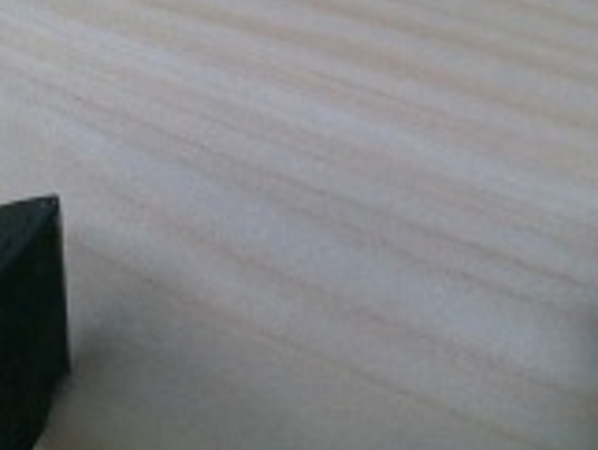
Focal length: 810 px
distance from the point at x=380, y=53 to the point at x=276, y=187 in cm? Don't use digits. Answer: three centimetres
Which is more close to camera, the point at x=581, y=336 or the point at x=380, y=53? Answer: the point at x=581, y=336
Not the pixel distance, the real one: how far is the point at x=87, y=169 from the point at x=581, y=336 in cm? Don't use digits. Answer: seven centimetres
Compute the depth of the point at x=105, y=299 in camera coordinates. Give it in cm. Don't use digits. Answer: eleven centimetres
how far away is the point at x=50, y=161 from the camera in this shot
Give it in cm. Don't use digits. Answer: twelve centimetres
depth from camera for the point at x=87, y=169
Give it in cm. Don't use digits. Answer: twelve centimetres
How far is the point at x=276, y=187 from where the picture was taken in cm? Don't use digits. Answer: twelve centimetres
Please report the distance between the lens and the point at x=310, y=91. Give it in cm. Don't use digits. Answer: twelve centimetres
